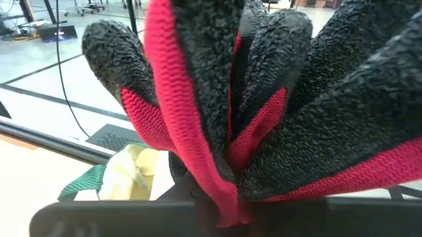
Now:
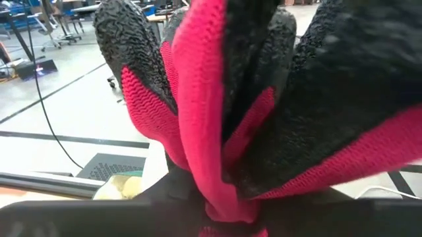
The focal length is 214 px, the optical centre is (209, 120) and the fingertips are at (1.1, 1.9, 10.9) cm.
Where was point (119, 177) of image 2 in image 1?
[135, 147]
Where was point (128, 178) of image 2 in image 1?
[143, 149]
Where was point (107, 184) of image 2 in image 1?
[121, 152]
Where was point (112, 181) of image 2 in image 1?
[128, 149]
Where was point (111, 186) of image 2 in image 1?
[126, 154]
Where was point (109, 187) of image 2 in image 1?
[123, 155]
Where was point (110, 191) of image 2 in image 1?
[124, 160]
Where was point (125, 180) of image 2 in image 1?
[139, 151]
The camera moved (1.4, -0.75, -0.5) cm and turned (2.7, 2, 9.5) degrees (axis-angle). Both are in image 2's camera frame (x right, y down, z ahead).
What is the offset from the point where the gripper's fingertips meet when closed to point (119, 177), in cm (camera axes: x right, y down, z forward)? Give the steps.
Same point in image 1: (135, 147)
Lens distortion: small, but the shift is too small to rely on once the turn is undone
Estimated depth ≈ 20.1 cm
Right of the camera = (x - centre x) × depth / focal length = (119 - 209) × 20.1 / 214 = -8.5 cm
Down from the camera = (y - centre y) × depth / focal length = (177 - 120) × 20.1 / 214 = 5.4 cm
Offset = (right, down, depth) - fingertips = (-8.5, 5.4, 20.1) - (1.1, 1.9, 10.9) = (-9.6, 3.5, 9.2) cm
If I closed now, would that point be between the fingertips? no
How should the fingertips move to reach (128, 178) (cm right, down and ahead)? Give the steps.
Same point in image 1: (143, 149)
Lens distortion: small
Without the rotation = (143, 149) rotated by (-2.7, -2, -9.5) degrees = (141, 171)
Disparity in x = 141 - 128 = 13 px
Pixels from centre = 141 - 209 = -68 px
Depth = (focal length × move right - pixels from centre × move ahead) / disparity = (214 × 1.4 - (-68) × (-0.5)) / 13 = (299.6 - 34) / 13 = 265.6 / 13 = 20.4 cm
Right of the camera = (x - centre x) × depth / focal length = (128 - 209) × 20.4 / 214 = -7.7 cm
Down from the camera = (y - centre y) × depth / focal length = (178 - 120) × 20.4 / 214 = 5.5 cm
Offset = (right, down, depth) - fingertips = (-7.7, 5.5, 20.4) - (1.1, 1.9, 10.9) = (-8.8, 3.6, 9.5) cm
If I closed now, would that point be between the fingertips? no
